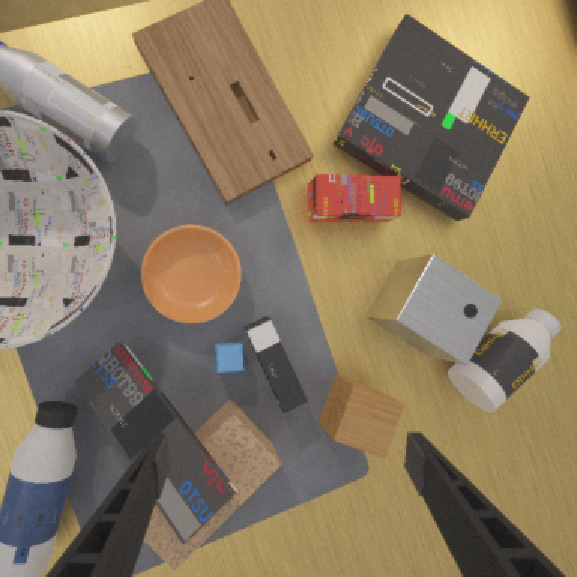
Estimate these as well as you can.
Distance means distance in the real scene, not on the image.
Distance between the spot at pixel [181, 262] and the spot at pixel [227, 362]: 10 cm
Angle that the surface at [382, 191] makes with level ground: 0 deg
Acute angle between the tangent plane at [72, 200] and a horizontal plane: 45 deg
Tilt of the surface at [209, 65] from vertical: 90 deg
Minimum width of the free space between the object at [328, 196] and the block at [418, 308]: 4 cm
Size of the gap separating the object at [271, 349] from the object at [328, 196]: 10 cm
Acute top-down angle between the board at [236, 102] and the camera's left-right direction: 60 deg
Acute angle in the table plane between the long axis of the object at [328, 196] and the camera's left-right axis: 1 deg
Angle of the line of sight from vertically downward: 11 deg
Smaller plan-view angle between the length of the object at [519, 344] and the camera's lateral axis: 39 deg
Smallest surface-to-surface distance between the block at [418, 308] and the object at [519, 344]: 2 cm
